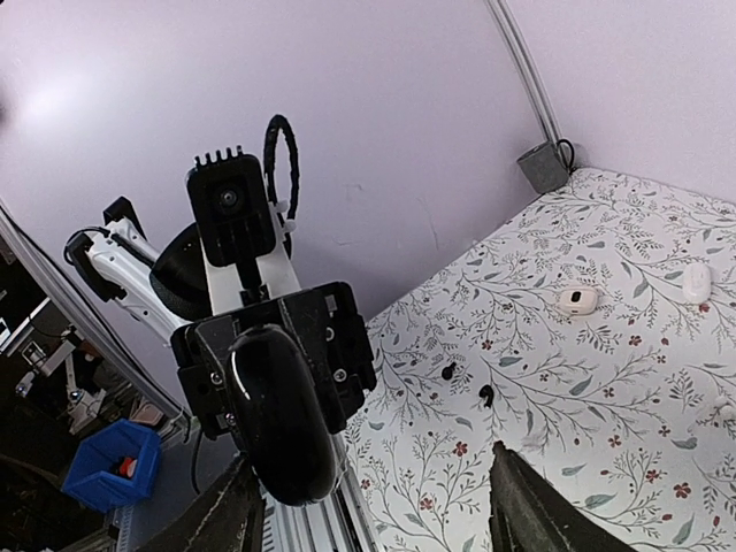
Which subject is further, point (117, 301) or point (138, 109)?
point (138, 109)

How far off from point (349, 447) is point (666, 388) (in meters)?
0.410

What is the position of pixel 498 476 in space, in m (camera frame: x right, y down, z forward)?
(0.033, 0.052, 0.087)

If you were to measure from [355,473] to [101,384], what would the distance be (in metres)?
1.192

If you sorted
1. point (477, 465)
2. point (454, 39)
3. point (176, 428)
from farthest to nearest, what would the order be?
point (176, 428), point (454, 39), point (477, 465)

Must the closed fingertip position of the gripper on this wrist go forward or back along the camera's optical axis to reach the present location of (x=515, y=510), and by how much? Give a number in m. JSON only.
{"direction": "back", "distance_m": 0.019}

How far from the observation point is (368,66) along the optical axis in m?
0.640

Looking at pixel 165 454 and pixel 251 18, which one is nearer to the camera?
pixel 251 18

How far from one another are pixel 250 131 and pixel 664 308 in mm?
685

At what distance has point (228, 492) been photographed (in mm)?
73

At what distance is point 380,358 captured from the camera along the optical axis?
24.81 inches

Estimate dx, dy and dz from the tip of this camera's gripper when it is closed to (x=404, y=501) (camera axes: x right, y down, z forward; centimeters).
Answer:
(3.8, 21.0, 30.6)

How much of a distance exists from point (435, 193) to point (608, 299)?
0.408 metres

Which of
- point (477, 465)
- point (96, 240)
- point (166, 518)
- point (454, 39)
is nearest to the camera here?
point (96, 240)

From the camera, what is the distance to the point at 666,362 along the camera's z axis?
34.9cm

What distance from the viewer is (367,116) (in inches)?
26.58

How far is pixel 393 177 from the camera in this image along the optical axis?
2.404 ft

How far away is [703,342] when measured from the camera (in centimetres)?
33.3

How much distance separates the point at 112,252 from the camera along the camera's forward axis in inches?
13.75

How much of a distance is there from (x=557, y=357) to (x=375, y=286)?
42.5 centimetres

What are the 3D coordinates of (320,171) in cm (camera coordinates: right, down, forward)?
(-8.9, -18.4, 68.8)

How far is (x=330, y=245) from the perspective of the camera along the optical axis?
2.437 ft

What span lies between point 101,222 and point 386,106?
22.24 inches

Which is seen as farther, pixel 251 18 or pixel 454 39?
pixel 454 39

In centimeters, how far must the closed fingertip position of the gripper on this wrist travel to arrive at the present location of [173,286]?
21.1

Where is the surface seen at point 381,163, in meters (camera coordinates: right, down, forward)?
(0.021, -0.206, 0.715)

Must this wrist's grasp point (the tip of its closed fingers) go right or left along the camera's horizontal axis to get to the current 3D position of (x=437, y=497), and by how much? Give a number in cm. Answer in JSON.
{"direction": "right", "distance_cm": 7.4}
